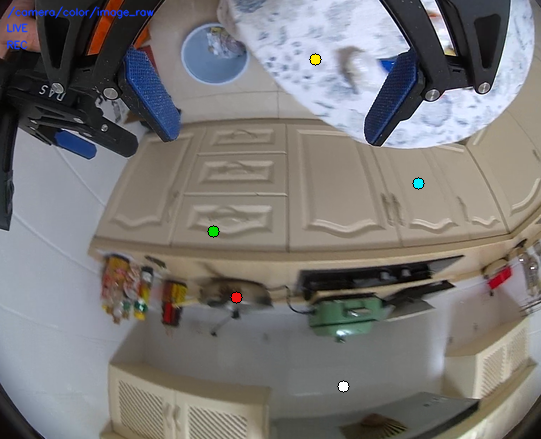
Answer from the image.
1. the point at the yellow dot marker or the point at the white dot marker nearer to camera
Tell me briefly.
Looks like the point at the yellow dot marker.
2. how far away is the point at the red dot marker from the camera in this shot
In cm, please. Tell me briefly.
Around 87.8 centimetres.
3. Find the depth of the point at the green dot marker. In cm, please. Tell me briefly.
Roughly 83.1 centimetres from the viewpoint.
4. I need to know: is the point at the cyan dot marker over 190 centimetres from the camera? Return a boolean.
False
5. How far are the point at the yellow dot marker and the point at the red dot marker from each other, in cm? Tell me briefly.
85.2 centimetres
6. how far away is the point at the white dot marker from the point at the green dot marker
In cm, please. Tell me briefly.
About 110.0 centimetres, straight-line.
